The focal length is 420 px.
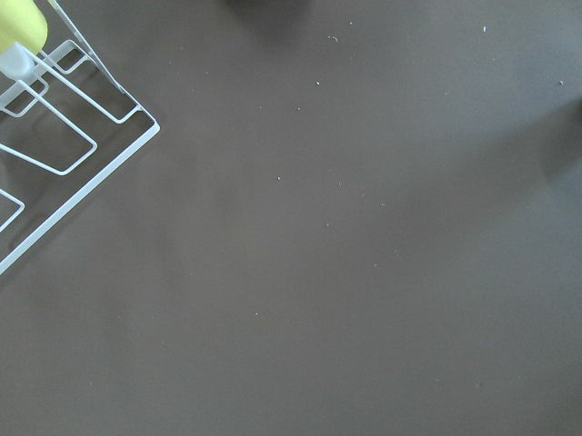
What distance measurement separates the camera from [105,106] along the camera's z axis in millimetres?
428

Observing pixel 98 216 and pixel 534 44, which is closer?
pixel 98 216

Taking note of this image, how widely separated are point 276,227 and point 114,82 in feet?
0.719

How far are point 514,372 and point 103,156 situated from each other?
444 mm

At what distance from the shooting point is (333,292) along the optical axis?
40.1 centimetres

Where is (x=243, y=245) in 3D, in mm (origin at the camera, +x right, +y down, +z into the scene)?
(-46, 24, 407)

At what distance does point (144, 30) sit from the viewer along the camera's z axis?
44.7 cm

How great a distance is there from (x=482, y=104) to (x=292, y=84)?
20.1 centimetres

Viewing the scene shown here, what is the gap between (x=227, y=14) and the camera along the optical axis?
45.4 centimetres

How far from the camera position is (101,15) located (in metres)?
0.448

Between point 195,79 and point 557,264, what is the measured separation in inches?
16.05

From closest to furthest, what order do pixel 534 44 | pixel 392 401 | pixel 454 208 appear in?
1. pixel 392 401
2. pixel 454 208
3. pixel 534 44

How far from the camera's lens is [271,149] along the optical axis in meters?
0.426

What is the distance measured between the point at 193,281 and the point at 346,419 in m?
0.187

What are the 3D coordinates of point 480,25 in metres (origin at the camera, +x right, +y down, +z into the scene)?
(0.207, -0.214, 0.463)

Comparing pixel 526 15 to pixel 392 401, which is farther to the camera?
pixel 526 15

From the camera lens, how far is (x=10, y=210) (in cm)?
40.4

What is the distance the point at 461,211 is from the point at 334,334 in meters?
0.176

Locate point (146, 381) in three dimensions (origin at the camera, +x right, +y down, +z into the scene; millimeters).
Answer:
(-130, 144, 380)

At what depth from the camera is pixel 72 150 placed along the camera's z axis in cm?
41.8

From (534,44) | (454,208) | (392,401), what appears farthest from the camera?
(534,44)

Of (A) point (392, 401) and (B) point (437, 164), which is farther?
(B) point (437, 164)

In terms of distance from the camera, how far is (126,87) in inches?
17.07
